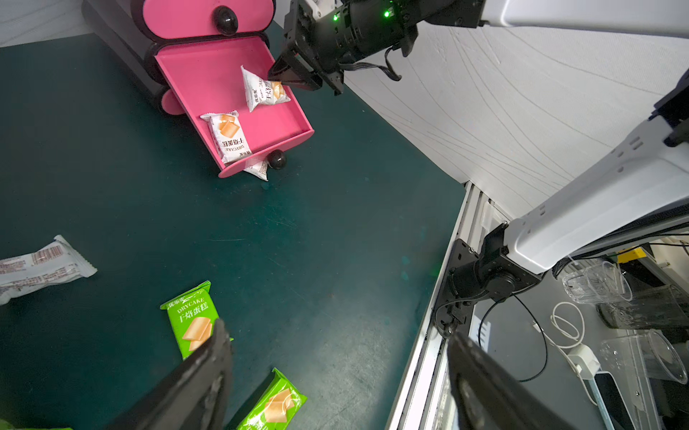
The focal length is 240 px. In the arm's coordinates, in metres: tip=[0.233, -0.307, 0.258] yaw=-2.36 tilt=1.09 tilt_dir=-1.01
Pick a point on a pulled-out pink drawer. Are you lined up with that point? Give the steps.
Pulled-out pink drawer: at (199, 66)
Where the gripper would land if lowered straight down: (259, 365)
Offset right in the picture ≈ -0.155 m
Offset up in the picture ≈ 0.338 m
Picture right, in the arm's axes = (cos(yaw), sin(yaw)) = (cos(-2.36), sin(-2.36)) = (-0.710, -0.704)
Picture up, in the arm's axes = (-sin(yaw), cos(yaw)) = (0.704, -0.710)
Move = offset right × picture right + offset up × picture up = -0.155 × (-0.710, -0.704) + 0.338 × (0.704, -0.710) = (0.348, -0.131) m
Goal = tip + move = (0.233, -0.307) + (0.348, -0.131) = (0.581, -0.438) m
Length of the move = √(0.348² + (-0.131)²) = 0.372 m
Lined up (within 0.02 m)? 0.372 ≥ 0.02, so no
